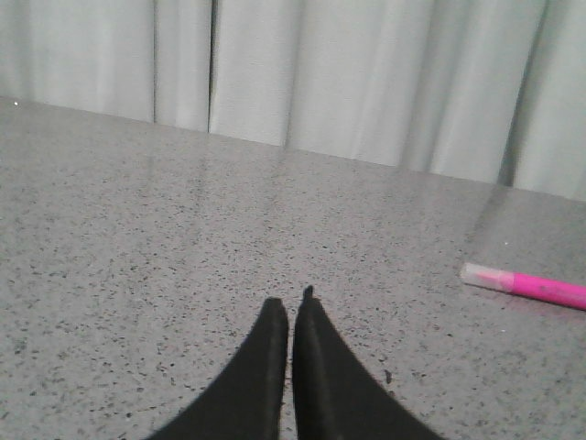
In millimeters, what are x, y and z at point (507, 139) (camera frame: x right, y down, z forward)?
(286, -83, 608)

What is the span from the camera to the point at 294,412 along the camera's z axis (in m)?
0.205

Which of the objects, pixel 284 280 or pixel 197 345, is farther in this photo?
pixel 284 280

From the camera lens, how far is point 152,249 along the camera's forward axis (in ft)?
1.019

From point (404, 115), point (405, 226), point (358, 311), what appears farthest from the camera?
point (404, 115)

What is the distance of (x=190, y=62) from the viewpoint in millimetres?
572

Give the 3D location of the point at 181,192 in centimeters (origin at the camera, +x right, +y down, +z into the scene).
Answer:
(-10.1, -0.8, 40.9)

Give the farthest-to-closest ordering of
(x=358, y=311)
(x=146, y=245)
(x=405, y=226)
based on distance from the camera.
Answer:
(x=405, y=226)
(x=146, y=245)
(x=358, y=311)

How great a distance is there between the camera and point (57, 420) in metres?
0.181

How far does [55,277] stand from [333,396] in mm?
242

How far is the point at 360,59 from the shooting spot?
0.574 meters

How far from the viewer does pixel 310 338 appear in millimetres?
91

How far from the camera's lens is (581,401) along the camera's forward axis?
243 millimetres

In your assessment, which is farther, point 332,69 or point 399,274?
point 332,69

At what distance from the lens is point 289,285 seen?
0.299 m

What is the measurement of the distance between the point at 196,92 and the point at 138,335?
413 millimetres

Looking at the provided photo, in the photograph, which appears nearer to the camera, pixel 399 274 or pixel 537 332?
pixel 537 332

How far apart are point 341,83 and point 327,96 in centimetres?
2.6

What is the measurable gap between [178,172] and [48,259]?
18.7 cm

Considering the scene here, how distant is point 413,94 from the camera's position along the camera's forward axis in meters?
0.579

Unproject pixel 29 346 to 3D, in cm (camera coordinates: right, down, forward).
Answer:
(-12.4, 6.8, 21.3)

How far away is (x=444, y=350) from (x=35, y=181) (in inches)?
13.42

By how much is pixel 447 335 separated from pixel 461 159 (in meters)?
0.378
